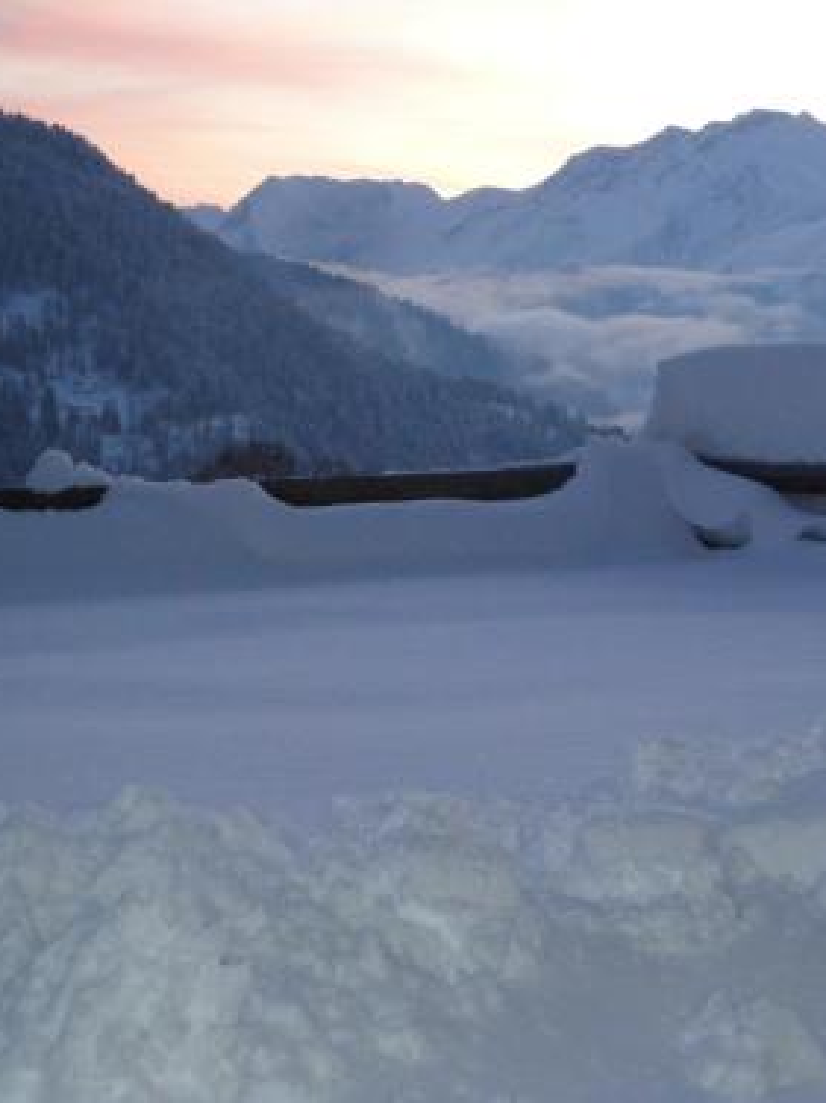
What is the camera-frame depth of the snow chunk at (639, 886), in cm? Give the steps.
Edges: (558, 886), (727, 886)
True size across the line of sight: about 32.4 cm
Size in pixels = 727 - 558 = 169 px
Focal length: about 1540 px
Distance from the camera = focal length * true size / size in pixels = 1540 * 32.4 / 169 = 295.2 cm
